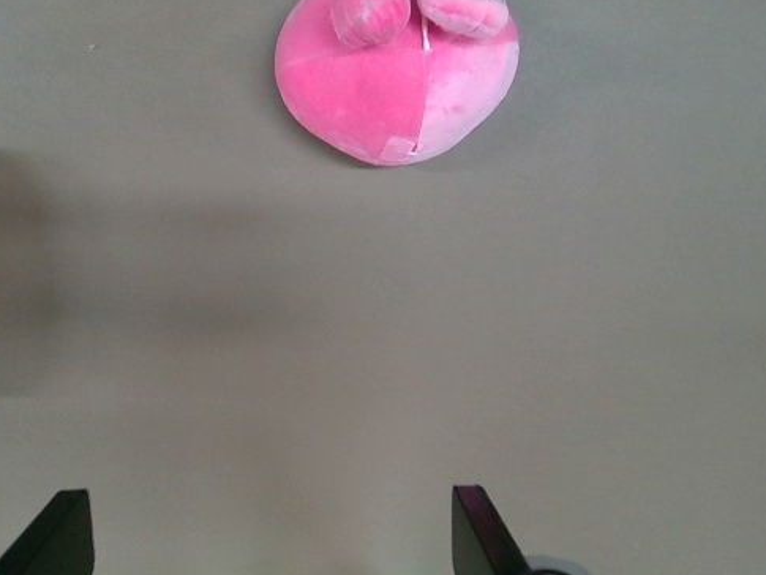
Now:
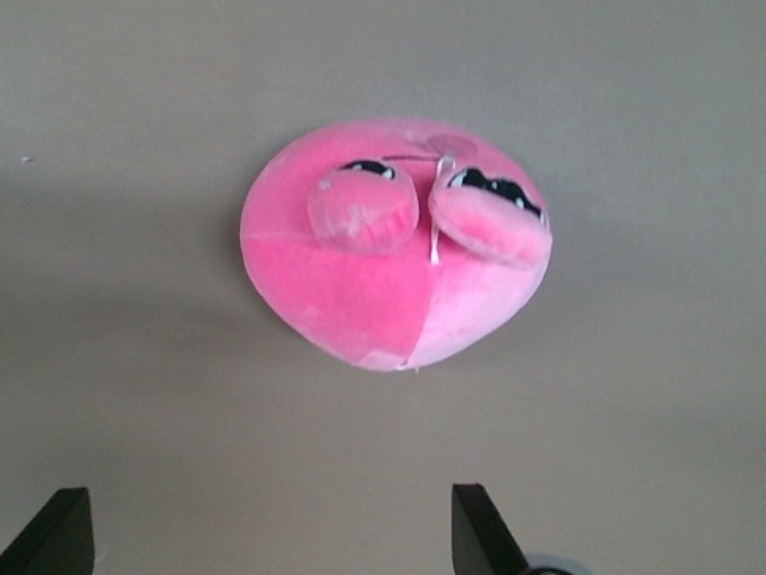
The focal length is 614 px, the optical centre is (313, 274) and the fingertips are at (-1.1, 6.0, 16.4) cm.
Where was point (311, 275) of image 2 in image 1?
[337, 80]
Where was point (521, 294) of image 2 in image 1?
[499, 81]
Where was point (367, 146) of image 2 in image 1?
out of view
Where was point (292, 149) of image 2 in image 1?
out of view
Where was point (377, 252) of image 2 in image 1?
[384, 38]
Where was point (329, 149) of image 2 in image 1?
out of view
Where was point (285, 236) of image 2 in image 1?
[313, 55]
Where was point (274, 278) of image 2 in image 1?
[308, 93]
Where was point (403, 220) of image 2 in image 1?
[400, 7]
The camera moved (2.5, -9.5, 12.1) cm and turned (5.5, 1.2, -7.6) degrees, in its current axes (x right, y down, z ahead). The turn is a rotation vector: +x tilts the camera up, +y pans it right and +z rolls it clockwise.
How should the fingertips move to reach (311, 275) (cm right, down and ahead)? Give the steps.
In image 1: (337, 80)
Lens distortion: small
With the camera's turn undone = (337, 80) rotated by (-5.5, -1.2, 7.6) degrees = (345, 147)
Shift in y = 147 - 275 = -128 px
Pixels from centre = 147 - 274 = -127 px
Depth = (focal length · move down - pixels from centre · move ahead) / shift = (614 · (-9.5) - (-127) · 12.1) / (-128) = (-5833 - (-1536.7)) / (-128) = -4296.3 / (-128) = 33.6 cm
Right of the camera = (x - centre x) · depth / focal length = (311 - 313) · 33.6 / 614 = -0.1 cm
Down from the camera = (y - centre y) · depth / focal length = (275 - 274) · 33.6 / 614 = 0.1 cm
From the fingertips = (right, down, depth) - fingertips = (-0.1, 0.1, 33.6) - (-1.1, 6.0, 16.4) = (1.0, -5.9, 17.2) cm
Is that point where the fingertips would close? no
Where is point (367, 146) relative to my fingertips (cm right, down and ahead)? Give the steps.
In image 1: out of view, so can't triangulate
Depth ≈ 32.6 cm
Right of the camera = (x - centre x) · depth / focal length = (367 - 313) · 32.6 / 614 = 2.9 cm
Down from the camera = (y - centre y) · depth / focal length = (146 - 274) · 32.6 / 614 = -6.8 cm
From the fingertips = (right, down, depth) - fingertips = (2.9, -6.8, 32.6) - (-1.1, 6.0, 16.4) = (4.0, -12.8, 16.2) cm
Is that point where the fingertips would close? no
